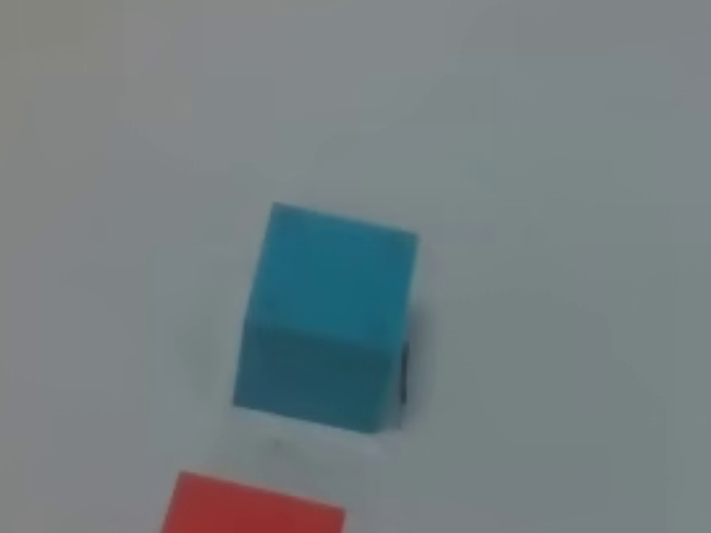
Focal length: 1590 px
lens-to-point at (x=87, y=169) distance ... 19 in
the point at (x=599, y=463) observed depth ... 17 in
camera-to-point at (x=226, y=358) distance ... 18 in
deeper object, the point at (x=334, y=164) vs the point at (x=129, y=523) ... the point at (x=334, y=164)
distance between the point at (x=226, y=358) and the point at (x=599, y=463) ... 4 in
camera depth of the point at (x=352, y=27) ... 22 in
depth to the point at (x=680, y=229) ... 20 in
